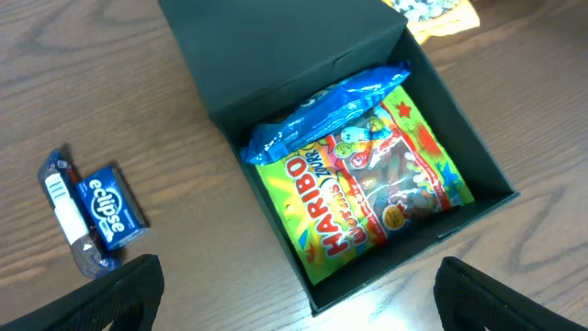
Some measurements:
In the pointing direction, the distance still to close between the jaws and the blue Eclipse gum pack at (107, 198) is 18.4 centimeters.
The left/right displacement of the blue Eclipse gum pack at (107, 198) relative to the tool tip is 19.2 centimeters to the left.
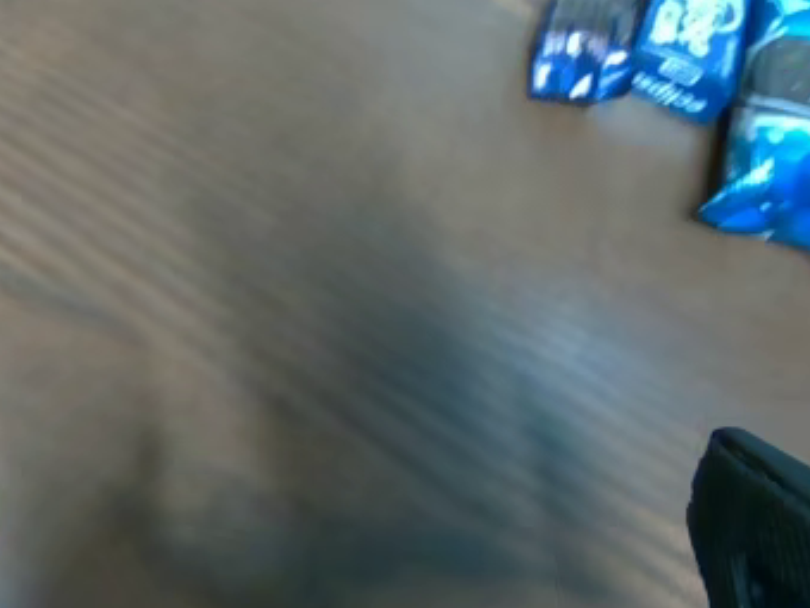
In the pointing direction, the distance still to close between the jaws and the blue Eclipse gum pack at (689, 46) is 19.7 centimeters.
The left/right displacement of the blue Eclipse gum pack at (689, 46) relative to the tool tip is 12.7 centimeters to the right.
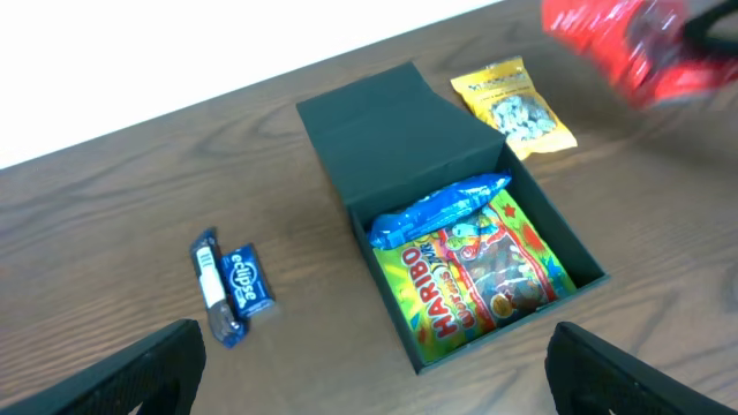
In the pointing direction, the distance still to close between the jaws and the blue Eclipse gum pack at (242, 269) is 29.0 centimeters.
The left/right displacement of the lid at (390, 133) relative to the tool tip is 2.5 centimeters to the right.
